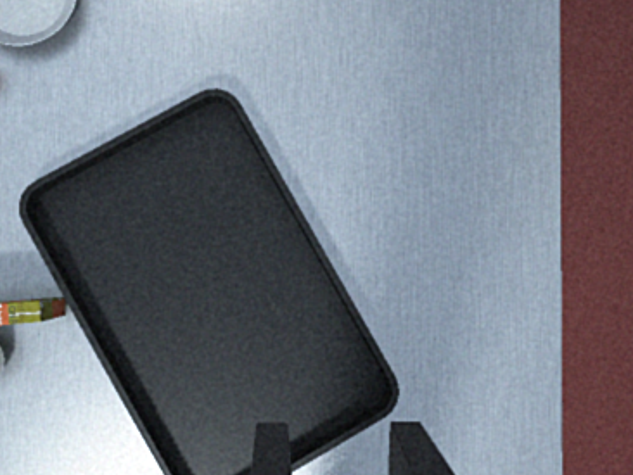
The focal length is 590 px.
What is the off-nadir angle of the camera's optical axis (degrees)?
7 degrees
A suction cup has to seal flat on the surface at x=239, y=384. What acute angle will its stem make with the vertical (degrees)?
0 degrees
